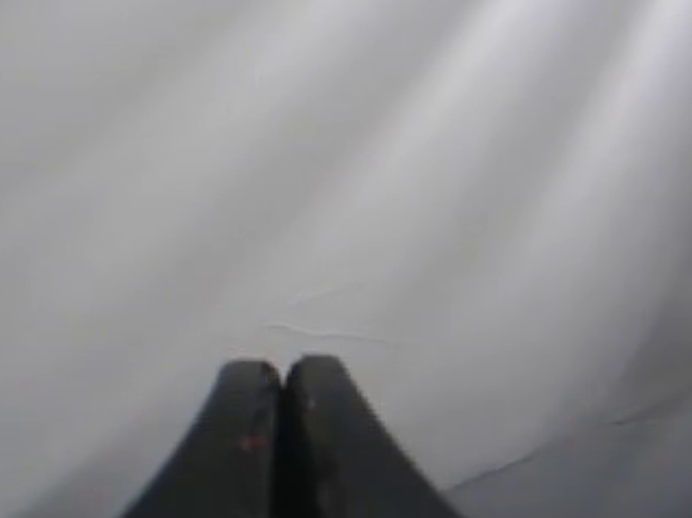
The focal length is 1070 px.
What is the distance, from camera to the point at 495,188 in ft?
3.118

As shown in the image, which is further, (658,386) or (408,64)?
(658,386)

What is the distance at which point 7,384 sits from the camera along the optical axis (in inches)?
35.02

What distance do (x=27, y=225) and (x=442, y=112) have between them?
35.9cm

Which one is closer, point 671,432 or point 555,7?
point 555,7

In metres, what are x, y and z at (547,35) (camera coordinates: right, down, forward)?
(0.170, -0.190, 0.914)

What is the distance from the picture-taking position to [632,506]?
111.0 centimetres

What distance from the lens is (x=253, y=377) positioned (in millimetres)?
109

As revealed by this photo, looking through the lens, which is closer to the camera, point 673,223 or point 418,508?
point 418,508

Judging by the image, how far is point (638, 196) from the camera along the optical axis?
3.248 feet

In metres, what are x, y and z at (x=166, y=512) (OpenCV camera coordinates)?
(-0.014, 0.020, 0.084)

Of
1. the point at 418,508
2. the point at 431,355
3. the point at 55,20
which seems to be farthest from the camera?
the point at 431,355

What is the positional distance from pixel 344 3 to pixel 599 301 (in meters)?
0.375

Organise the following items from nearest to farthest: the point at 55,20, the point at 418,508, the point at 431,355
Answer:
1. the point at 418,508
2. the point at 55,20
3. the point at 431,355

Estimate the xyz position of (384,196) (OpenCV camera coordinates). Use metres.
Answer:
(0.033, -0.054, 0.925)

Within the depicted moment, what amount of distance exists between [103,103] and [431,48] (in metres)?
0.275

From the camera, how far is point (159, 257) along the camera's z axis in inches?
35.01

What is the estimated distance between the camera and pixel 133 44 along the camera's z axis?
0.826m

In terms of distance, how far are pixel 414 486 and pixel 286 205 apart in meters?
0.820

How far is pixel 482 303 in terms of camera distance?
3.235 feet

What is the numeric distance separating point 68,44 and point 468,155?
35.2 cm

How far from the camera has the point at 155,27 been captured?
32.53 inches

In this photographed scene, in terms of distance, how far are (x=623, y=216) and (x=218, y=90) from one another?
392mm
